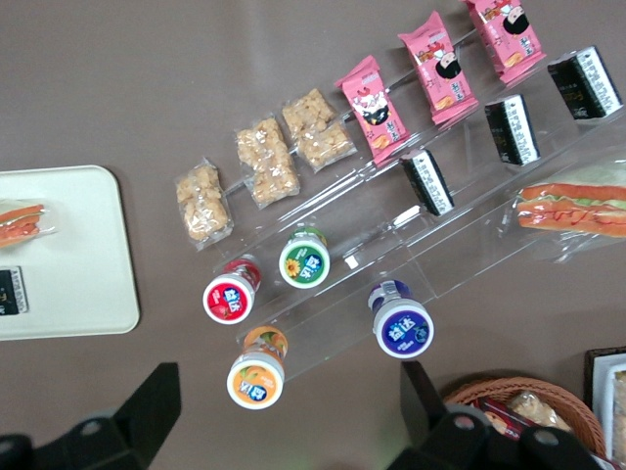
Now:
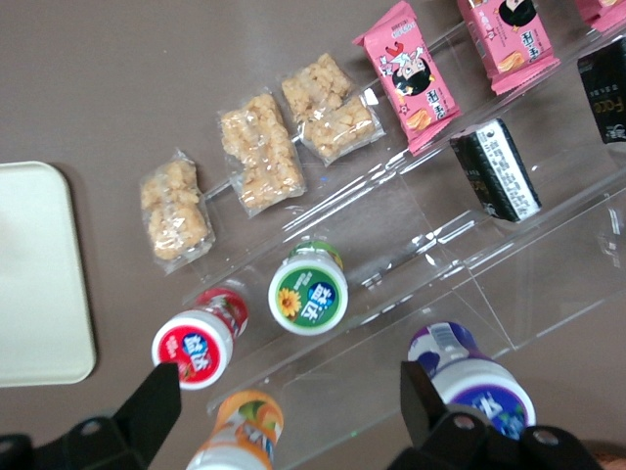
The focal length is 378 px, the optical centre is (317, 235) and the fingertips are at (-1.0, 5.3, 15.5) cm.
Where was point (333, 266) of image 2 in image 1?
[320, 244]
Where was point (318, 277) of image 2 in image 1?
[310, 251]
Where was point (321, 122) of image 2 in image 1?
[311, 141]
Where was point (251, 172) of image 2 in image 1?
[261, 176]
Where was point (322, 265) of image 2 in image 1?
[313, 244]
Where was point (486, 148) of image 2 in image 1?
[419, 169]
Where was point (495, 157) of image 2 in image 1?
[424, 174]
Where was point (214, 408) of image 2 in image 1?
[242, 338]
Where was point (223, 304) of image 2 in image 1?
[245, 270]
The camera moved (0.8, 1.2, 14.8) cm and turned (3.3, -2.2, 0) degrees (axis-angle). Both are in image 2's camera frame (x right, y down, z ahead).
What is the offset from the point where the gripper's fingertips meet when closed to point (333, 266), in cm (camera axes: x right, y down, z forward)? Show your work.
Match in image 1: (320, 244)
Lens distortion: small
Without the rotation = (320, 244) rotated by (-3.3, 2.2, 0) degrees = (335, 266)
Parallax in x = 335 - 333 = 2 px, too small to triangulate
Depth ~ 25.8 cm
Right of the camera = (x - centre x) * depth / focal length = (333 - 317) * 25.8 / 378 = 1.1 cm
Down from the camera = (y - centre y) * depth / focal length = (266 - 235) * 25.8 / 378 = 2.1 cm
Offset = (right, down, depth) - fingertips = (1.1, 2.1, 25.8) - (-1.0, 5.3, 15.5) = (2.1, -3.2, 10.3) cm
Between the fingers? no
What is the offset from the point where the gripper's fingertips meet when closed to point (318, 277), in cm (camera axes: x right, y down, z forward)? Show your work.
Match in image 1: (310, 251)
Lens distortion: small
Without the rotation = (310, 251) rotated by (-3.3, 2.2, 0) degrees = (325, 273)
Parallax in x = 325 - 318 = 7 px, too small to triangulate
Depth ~ 25.5 cm
Right of the camera = (x - centre x) * depth / focal length = (318 - 317) * 25.5 / 378 = 0.1 cm
Down from the camera = (y - centre y) * depth / focal length = (277 - 235) * 25.5 / 378 = 2.8 cm
Offset = (right, down, depth) - fingertips = (0.1, 2.8, 25.5) - (-1.0, 5.3, 15.5) = (1.1, -2.5, 10.0) cm
Between the fingers? no
